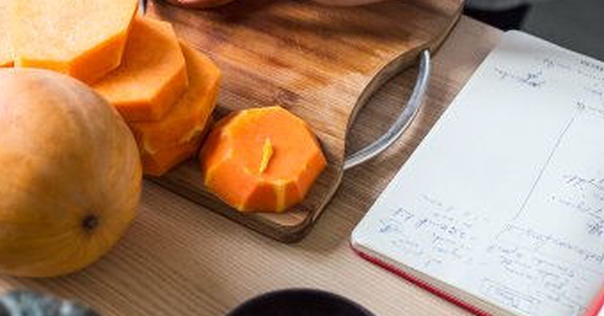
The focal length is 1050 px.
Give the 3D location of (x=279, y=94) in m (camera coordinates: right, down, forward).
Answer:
(-0.02, -0.06, 1.01)

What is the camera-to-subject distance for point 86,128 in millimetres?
783

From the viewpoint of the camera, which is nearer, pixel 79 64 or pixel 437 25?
pixel 79 64

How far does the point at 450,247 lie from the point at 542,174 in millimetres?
129

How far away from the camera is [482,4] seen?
1.42 meters

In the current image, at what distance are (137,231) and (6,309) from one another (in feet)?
0.91

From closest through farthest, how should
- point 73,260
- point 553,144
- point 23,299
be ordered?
point 23,299 → point 73,260 → point 553,144

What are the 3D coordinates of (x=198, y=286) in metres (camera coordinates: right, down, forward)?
(-0.09, 0.11, 0.87)

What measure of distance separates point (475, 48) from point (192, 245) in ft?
1.31

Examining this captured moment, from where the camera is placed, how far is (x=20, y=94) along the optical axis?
2.57ft

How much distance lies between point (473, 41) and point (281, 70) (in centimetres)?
22

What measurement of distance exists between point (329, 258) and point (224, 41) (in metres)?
0.27

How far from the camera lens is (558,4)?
2.46 metres

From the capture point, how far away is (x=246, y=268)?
887 millimetres

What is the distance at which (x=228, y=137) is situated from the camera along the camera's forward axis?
931 millimetres

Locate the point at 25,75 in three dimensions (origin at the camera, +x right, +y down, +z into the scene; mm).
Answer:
(-217, -65, 807)

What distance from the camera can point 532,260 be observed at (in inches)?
35.5

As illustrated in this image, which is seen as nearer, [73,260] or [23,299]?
[23,299]

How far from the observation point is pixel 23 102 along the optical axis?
30.7 inches

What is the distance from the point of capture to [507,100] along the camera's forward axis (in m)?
1.04

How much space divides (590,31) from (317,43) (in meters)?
1.49

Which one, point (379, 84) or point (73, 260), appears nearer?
point (73, 260)

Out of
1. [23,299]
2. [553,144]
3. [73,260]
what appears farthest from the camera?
[553,144]
